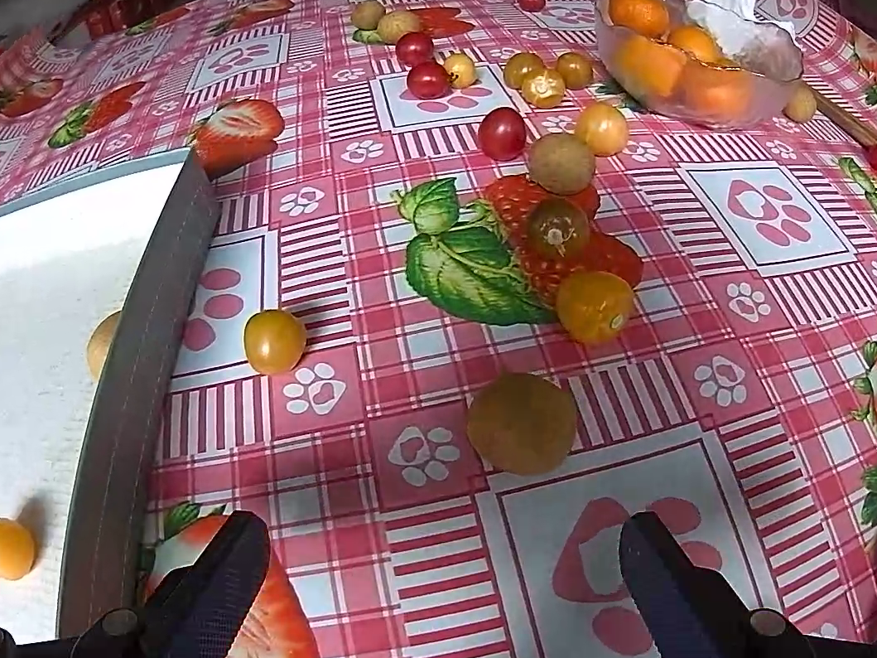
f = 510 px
the tan round fruit located at (518, 419) breadth = 2.8 centimetres
Euclidean the red tomato located at (500, 135)–the tan round fruit located at (518, 419) = 13.3 centimetres
farther one between the red tomato located at (500, 135) and the small orange tomato located at (596, 303) = the red tomato
sensor-to-tan round fruit located at (518, 419) distance = 12.4 centimetres
